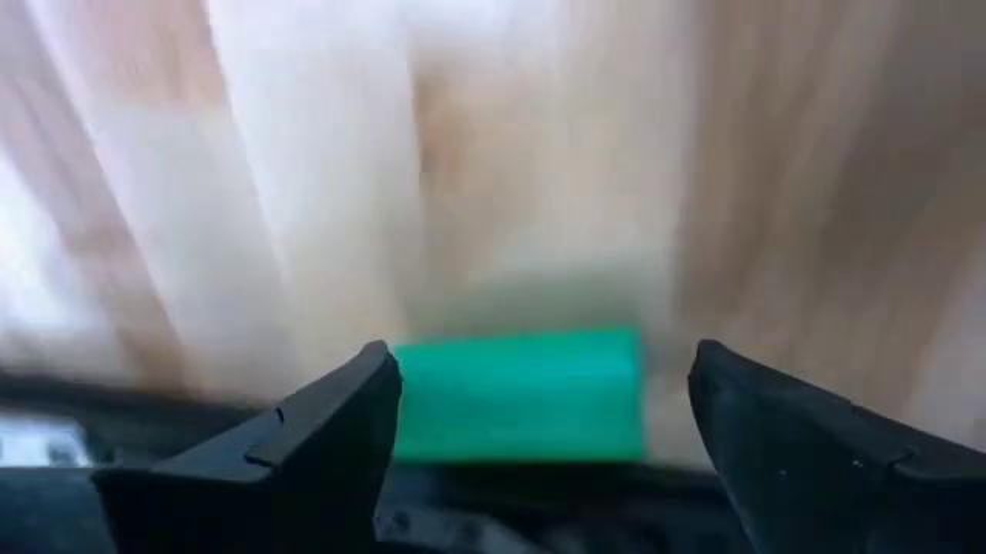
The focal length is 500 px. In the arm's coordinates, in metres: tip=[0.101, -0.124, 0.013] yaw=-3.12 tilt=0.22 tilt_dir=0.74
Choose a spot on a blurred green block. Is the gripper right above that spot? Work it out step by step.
Blurred green block: at (516, 393)
Going straight down, the gripper lands at: (544, 368)
Error right in the picture ≈ -0.005 m
Error up in the picture ≈ -0.004 m
Picture right, in the arm's axes = (cos(yaw), sin(yaw)) = (cos(-3.12), sin(-3.12)) = (-1.000, -0.022)
Picture up, in the arm's axes = (-sin(yaw), cos(yaw)) = (0.022, -1.000)
Move = error right * picture right + error up * picture up = -0.005 * (-1.000, -0.022) + (-0.004) * (0.022, -1.000) = (0.005, 0.004) m
New position = tip + move = (0.101, -0.124) + (0.005, 0.004) = (0.106, -0.120) m
Distance to move = sqrt(0.005^2 + 0.004^2) = 0.006 m
Lined up (within 0.02 m)? 0.006 < 0.02, so yes
